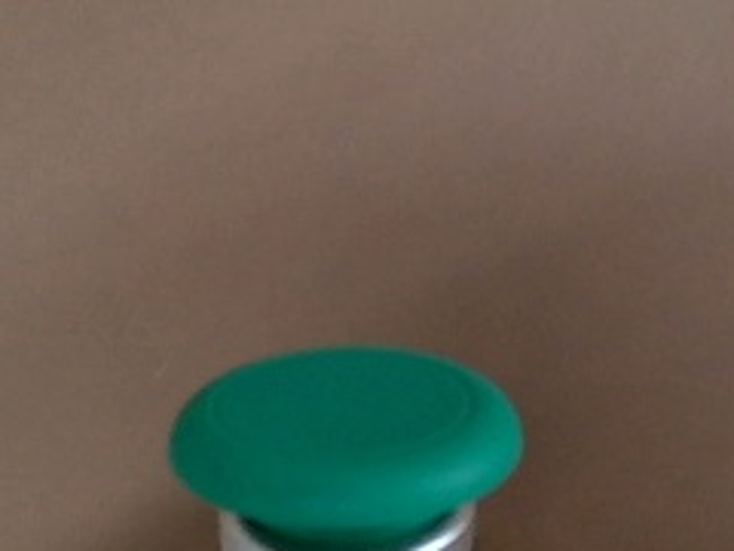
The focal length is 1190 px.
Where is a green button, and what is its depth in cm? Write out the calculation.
Position in the image: (344, 451)
Opposite edges: (176, 468), (520, 437)
Apparent size = sqrt((520 - 176)**2 + (468 - 437)**2) = 345 px
Actual size ~ 4.0 cm
Depth = focal length * actual size / apparent size = 1190 * 4.0 / 345 = 13.8 cm
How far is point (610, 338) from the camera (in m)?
0.358
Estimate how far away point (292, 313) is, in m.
0.362
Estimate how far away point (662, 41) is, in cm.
33.4
